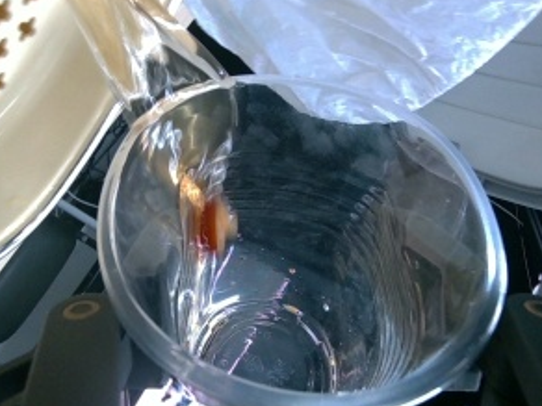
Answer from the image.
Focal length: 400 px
Pixel (529, 82) has a depth from the camera of 12.5 inches.
The estimated depth of pixel (481, 95) from the camera is 12.9 inches.
The real-world distance between pixel (279, 39) and pixel (49, 180) is approximately 5.6 inches.
Pixel (36, 203) and pixel (322, 73) differ in depth, and the closer of them is pixel (36, 203).
Pixel (279, 39) has a depth from the camera of 8.6 inches.
Measured from the camera, pixel (49, 180) is 5.0 inches away.
